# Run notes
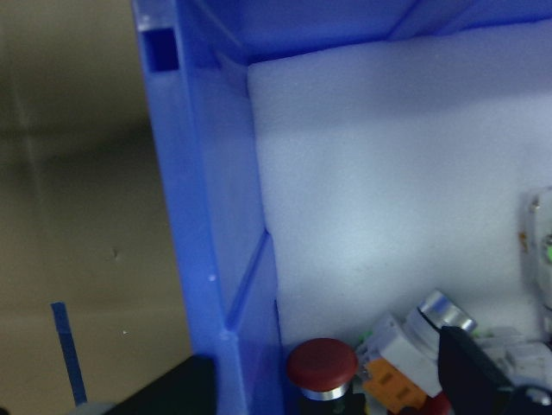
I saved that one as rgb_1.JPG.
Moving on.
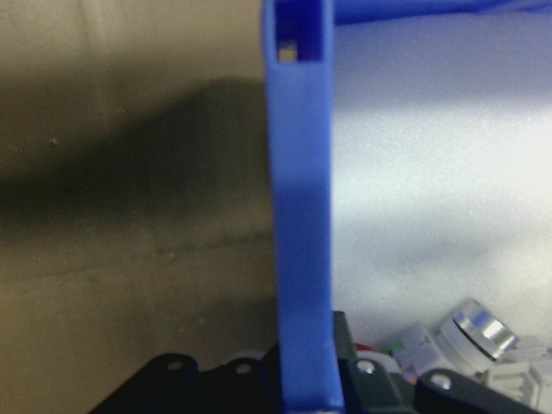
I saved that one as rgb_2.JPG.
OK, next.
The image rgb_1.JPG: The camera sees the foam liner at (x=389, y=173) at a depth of 207 millimeters.
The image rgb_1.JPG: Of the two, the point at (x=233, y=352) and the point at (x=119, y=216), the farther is the point at (x=119, y=216).
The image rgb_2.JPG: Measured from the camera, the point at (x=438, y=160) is 206 millimeters away.
